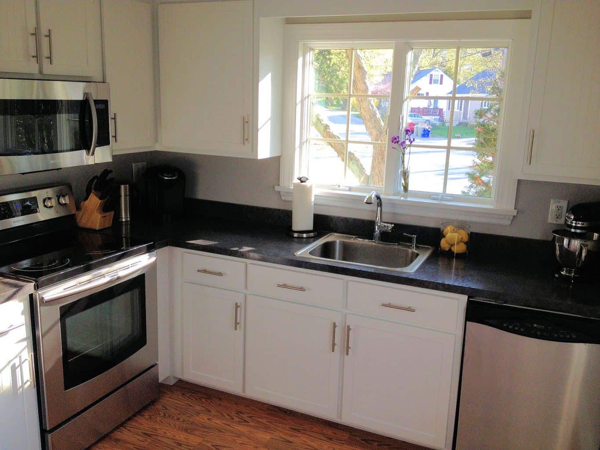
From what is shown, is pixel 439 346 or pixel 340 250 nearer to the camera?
pixel 439 346

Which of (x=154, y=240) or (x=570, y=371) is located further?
(x=154, y=240)

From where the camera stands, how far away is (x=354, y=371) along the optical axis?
2561 millimetres

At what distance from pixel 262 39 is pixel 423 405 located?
1.92 meters

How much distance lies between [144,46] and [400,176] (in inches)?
60.6

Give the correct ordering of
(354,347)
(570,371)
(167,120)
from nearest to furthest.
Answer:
1. (570,371)
2. (354,347)
3. (167,120)

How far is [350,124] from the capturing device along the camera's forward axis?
119 inches

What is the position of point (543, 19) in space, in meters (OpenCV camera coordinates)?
(1.00, -0.85, 2.27)

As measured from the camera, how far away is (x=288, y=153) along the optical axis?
3.12m

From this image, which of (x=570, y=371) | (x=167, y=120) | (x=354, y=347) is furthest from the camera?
(x=167, y=120)

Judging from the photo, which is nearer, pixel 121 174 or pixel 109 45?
pixel 109 45

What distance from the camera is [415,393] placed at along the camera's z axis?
2.46 metres

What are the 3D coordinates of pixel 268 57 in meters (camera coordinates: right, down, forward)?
(-0.16, -0.87, 2.87)

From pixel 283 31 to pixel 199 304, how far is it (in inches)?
60.2

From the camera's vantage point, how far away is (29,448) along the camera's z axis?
2.19 metres

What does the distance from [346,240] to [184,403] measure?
120cm

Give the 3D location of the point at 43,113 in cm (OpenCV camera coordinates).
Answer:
(-109, -47, 233)

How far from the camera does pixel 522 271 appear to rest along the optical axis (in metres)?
2.50

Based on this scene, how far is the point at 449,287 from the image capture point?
2.29m

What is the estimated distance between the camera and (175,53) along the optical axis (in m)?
2.96

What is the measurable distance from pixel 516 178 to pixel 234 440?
176cm

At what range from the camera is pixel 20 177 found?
2678 mm

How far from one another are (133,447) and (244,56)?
1954mm
